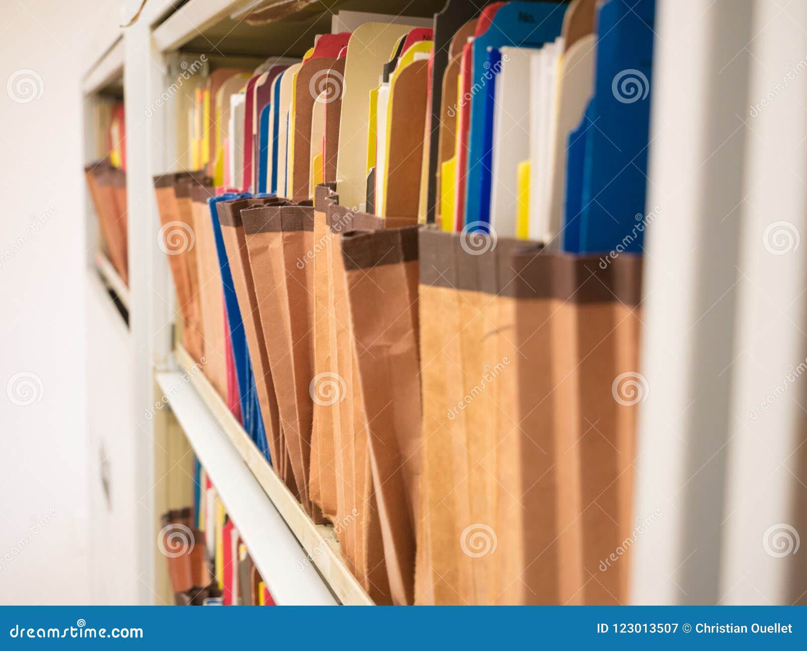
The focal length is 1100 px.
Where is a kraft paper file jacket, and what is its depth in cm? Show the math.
Location: (367, 395)
Opposite edges: (361, 215), (383, 602)
Apparent size = sqrt((383 - 361)^2 + (602 - 215)^2) = 388 px
Real size ≈ 23.2 cm
Depth = focal length * real size / apparent size = 1100 * 23.2 / 388 = 65.8 cm
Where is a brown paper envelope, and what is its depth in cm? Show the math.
Location: (352, 404)
Opposite edges: (333, 194), (358, 575)
Apparent size = sqrt((358 - 333)^2 + (575 - 194)^2) = 382 px
Real size ≈ 24.3 cm
Depth = focal length * real size / apparent size = 1100 * 24.3 / 382 = 70.0 cm
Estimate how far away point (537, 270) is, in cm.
52.9
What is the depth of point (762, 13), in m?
0.473
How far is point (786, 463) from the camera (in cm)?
50.1
